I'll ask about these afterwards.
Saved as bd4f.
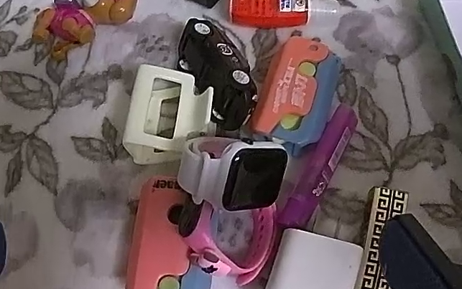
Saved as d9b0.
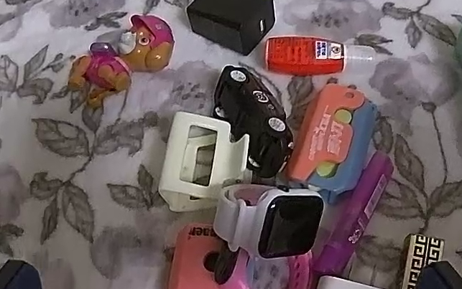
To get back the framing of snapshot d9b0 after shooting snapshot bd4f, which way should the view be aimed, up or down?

Up

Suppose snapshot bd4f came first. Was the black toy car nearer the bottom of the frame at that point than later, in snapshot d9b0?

No

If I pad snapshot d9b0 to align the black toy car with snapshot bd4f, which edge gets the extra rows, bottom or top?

Bottom

